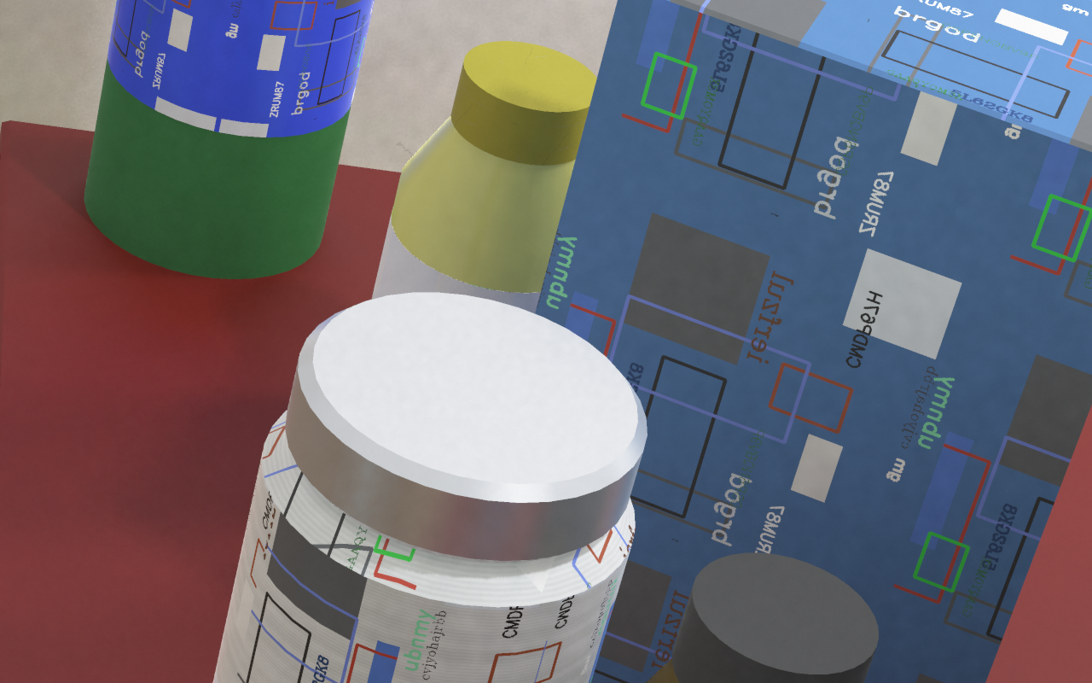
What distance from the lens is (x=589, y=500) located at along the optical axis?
476mm

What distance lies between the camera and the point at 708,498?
58.9 cm

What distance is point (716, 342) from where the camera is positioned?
0.573 meters

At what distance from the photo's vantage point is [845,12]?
55.6 cm

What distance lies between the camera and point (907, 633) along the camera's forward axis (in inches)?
23.15

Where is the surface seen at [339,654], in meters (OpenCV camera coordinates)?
(-0.032, 0.048, 0.483)

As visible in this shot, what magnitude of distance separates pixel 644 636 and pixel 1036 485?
0.286 feet

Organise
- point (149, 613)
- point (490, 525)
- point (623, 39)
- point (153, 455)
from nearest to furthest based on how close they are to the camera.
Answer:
point (490, 525), point (623, 39), point (149, 613), point (153, 455)

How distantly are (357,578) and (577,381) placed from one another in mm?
49

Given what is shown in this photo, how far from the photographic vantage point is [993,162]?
53.9 centimetres

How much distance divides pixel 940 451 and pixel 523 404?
11.1 centimetres

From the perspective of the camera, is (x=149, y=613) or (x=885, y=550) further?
(x=149, y=613)

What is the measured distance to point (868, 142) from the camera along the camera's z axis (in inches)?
21.46

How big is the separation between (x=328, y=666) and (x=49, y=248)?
11.37 inches

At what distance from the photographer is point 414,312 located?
503 millimetres

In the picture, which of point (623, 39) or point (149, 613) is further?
point (149, 613)

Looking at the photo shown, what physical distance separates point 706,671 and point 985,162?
112 mm

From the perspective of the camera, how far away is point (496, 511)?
46.8cm

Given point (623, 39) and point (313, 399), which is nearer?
point (313, 399)

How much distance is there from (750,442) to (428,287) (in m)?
0.114

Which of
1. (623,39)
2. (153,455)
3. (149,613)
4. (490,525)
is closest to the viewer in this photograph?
(490,525)

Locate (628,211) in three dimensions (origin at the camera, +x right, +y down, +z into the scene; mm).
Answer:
(15, -24, 566)

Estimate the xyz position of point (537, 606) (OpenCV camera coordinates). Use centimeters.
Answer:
(-0.1, 4.0, 47.9)
